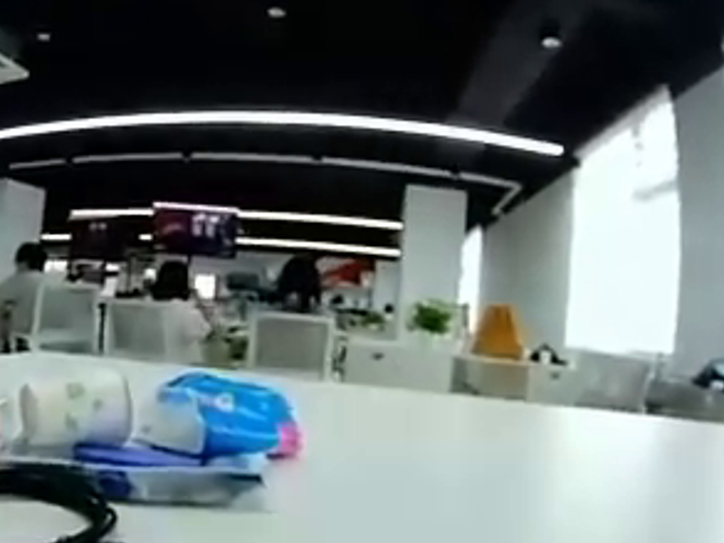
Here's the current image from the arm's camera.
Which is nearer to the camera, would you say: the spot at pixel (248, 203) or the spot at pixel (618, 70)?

Of the spot at pixel (248, 203) and the spot at pixel (618, 70), the camera is closer to the spot at pixel (618, 70).

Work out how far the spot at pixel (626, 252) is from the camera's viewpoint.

Relative to the camera, the spot at pixel (626, 252) sits at a depth of 14.1 feet.

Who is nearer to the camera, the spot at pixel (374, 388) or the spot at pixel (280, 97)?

Of the spot at pixel (374, 388) and the spot at pixel (280, 97), the lower depth value goes to the spot at pixel (374, 388).

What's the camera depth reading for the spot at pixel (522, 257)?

The distance between the lens and the spot at pixel (522, 257) is 19.9 feet.

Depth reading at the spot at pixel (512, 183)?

The depth of the spot at pixel (512, 183) is 20.5 feet.

